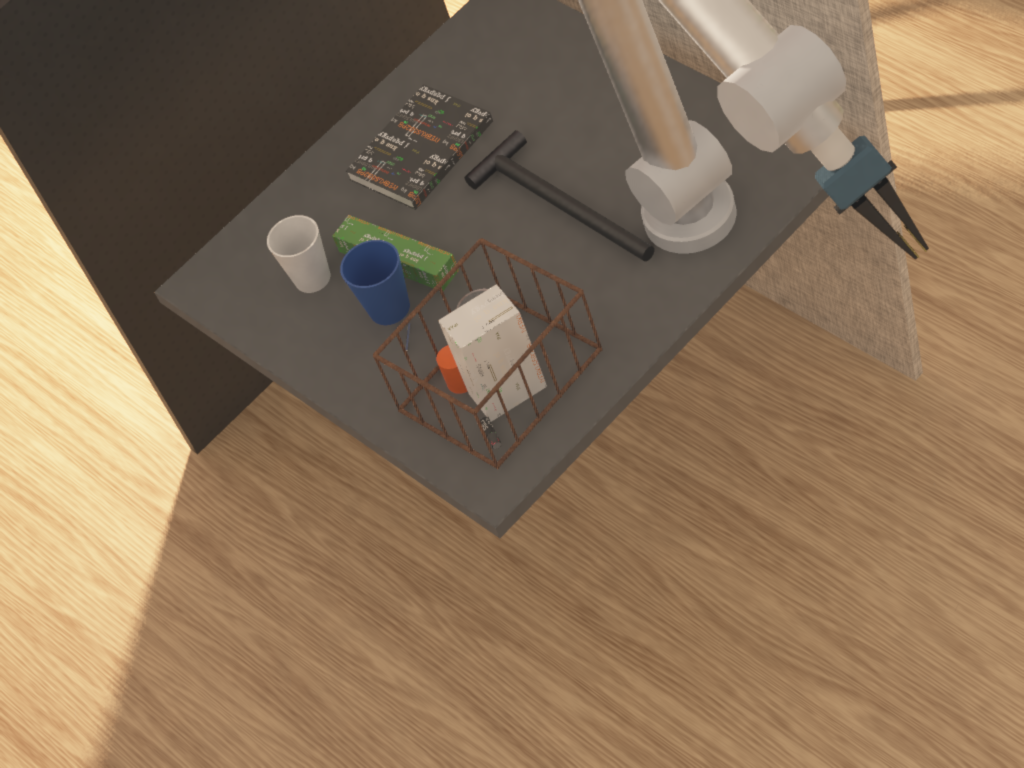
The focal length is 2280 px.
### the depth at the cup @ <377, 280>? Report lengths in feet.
11.0

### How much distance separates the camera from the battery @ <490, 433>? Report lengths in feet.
10.4

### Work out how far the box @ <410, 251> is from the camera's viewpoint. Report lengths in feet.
11.0

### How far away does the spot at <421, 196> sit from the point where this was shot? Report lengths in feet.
11.3

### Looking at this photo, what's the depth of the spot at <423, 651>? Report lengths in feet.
12.2

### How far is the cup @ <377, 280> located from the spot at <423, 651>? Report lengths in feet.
2.3

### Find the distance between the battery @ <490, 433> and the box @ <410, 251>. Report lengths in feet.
1.2

